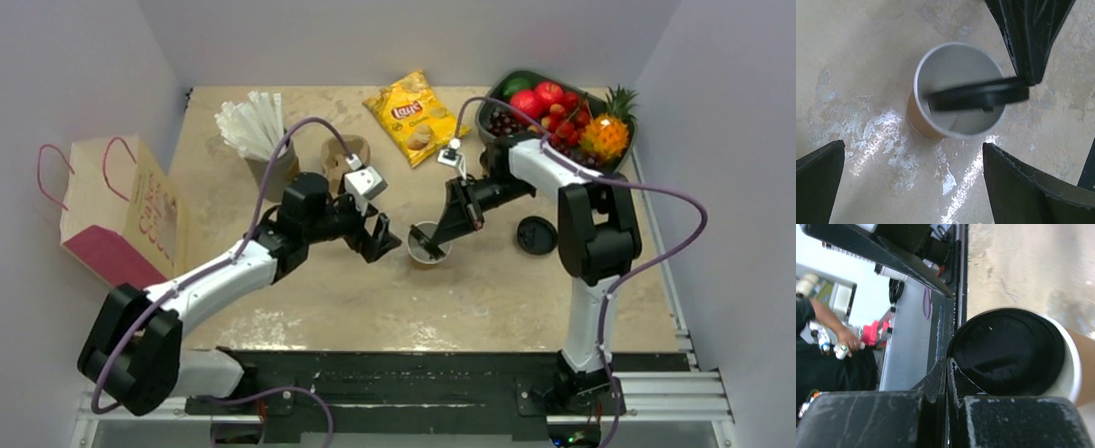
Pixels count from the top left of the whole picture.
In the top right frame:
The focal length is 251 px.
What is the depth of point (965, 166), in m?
0.292
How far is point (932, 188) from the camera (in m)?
0.278
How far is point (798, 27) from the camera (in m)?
0.310
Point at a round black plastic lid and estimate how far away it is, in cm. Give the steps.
Position in the image: (976, 94)
Endpoints: (929, 106), (1028, 89)
Span in pixels = √((1028 - 929)² + (106 - 89)²) = 100 px
Real span ≈ 7.0 cm
Distance = focal length · real span / span in pixels = 251 · 7.0 / 100 = 17.6 cm
